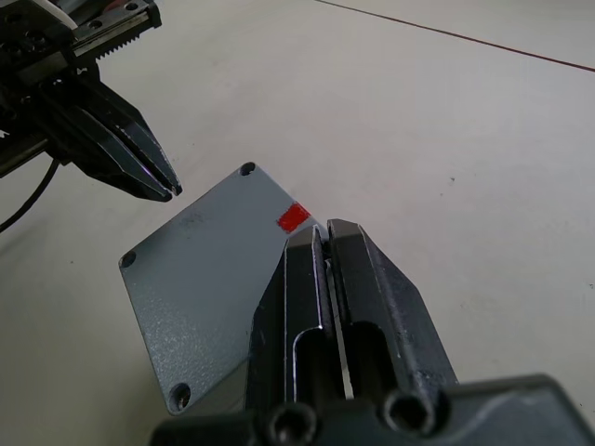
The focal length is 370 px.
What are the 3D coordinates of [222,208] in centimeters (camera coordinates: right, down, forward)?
(-3.0, -0.5, 14.5)

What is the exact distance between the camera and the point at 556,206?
0.163m

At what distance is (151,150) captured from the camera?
14.1cm

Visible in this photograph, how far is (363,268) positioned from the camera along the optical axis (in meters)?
0.073

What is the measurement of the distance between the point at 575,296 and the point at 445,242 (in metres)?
0.052

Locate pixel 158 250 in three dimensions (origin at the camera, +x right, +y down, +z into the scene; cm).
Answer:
(-5.4, 1.2, 14.1)

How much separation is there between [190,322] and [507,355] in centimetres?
11.4

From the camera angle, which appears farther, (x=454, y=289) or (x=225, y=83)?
(x=225, y=83)

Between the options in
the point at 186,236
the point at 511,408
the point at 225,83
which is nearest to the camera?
the point at 511,408

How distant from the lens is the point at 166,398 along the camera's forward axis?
0.345ft

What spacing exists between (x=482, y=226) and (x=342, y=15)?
24.2cm

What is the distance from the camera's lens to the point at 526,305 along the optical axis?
0.465ft

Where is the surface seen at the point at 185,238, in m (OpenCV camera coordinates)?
(-0.043, 0.007, 0.142)

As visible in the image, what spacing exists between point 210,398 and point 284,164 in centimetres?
14.8

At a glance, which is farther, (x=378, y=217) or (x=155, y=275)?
(x=378, y=217)

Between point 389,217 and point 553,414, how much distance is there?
14.1 centimetres

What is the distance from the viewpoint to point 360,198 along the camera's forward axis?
0.195 m

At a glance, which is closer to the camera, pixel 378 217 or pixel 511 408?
pixel 511 408

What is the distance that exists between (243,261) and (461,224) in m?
0.105

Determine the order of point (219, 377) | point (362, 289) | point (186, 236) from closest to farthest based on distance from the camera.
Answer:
point (362, 289) < point (219, 377) < point (186, 236)

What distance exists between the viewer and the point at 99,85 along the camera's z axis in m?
0.149

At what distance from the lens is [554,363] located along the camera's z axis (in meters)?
0.128

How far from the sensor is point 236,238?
5.35 inches
